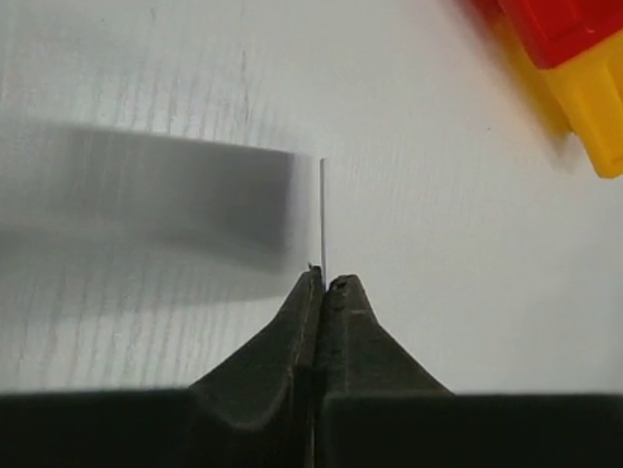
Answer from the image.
(1) closest to cam between the spot at pixel (269,280) and the spot at pixel (468,302)?
Solution: The spot at pixel (269,280)
(2) From where this photo was taken, how far away is the spot at pixel (300,296)? Roughly is fine.
Solution: ~12 cm
(3) How far apart are the spot at pixel (468,302) and the spot at pixel (504,246) in real space, point to point? Roughly is fine.
Solution: ~4 cm
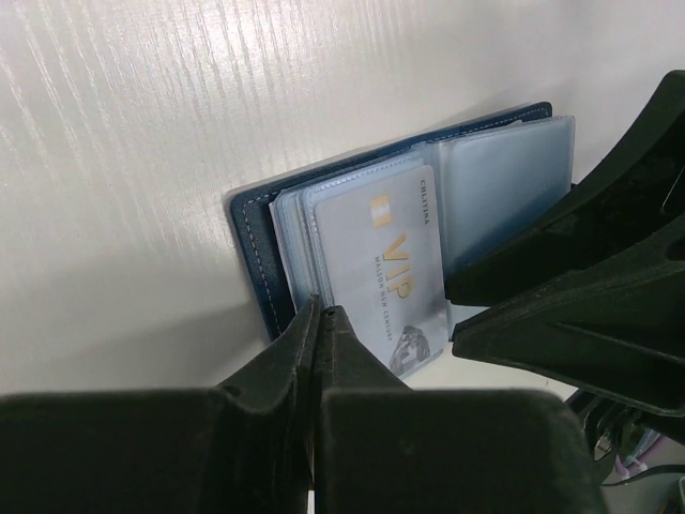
(4) closest to cam between the spot at pixel (654,211) and the spot at pixel (324,44)?
Solution: The spot at pixel (324,44)
(5) From where this photo was taken, how far away is the spot at pixel (566,189)? Roughly is fine.
Solution: ~20 cm
(6) How far apart are the spot at pixel (654,211) and the spot at pixel (184,73) in real space, point to point? Roughly is fine.
Solution: ~17 cm
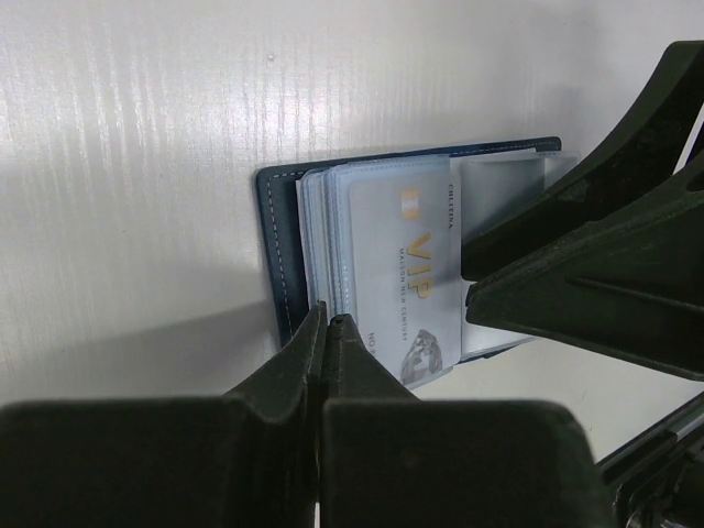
(7) closest to cam between the spot at pixel (229,265) and the spot at pixel (589,141)?
Solution: The spot at pixel (229,265)
(8) From where this photo was taken, how far away is the spot at pixel (371,133)? Roughly is fine.
Solution: ~17 cm
(9) How far apart are the spot at pixel (229,265) and the spot at pixel (371,133) in real space, point to point? Roughly is fine.
Solution: ~7 cm
